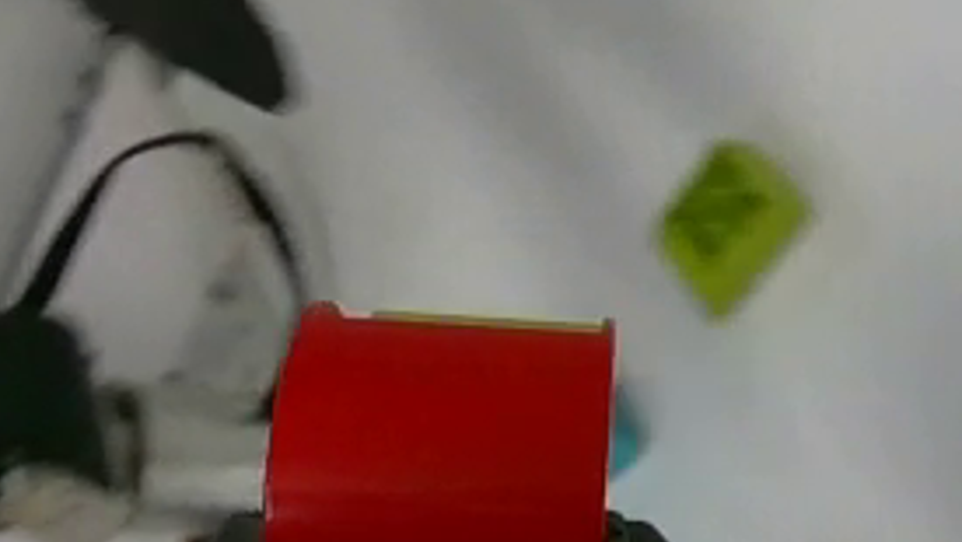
the yellow-green brick measured width (m) = 0.045
the yellow-green brick vs the red lego nearer camera = red lego
direct distance the yellow-green brick @ (732, 222)–the red lego @ (435, 442) (m) = 0.303
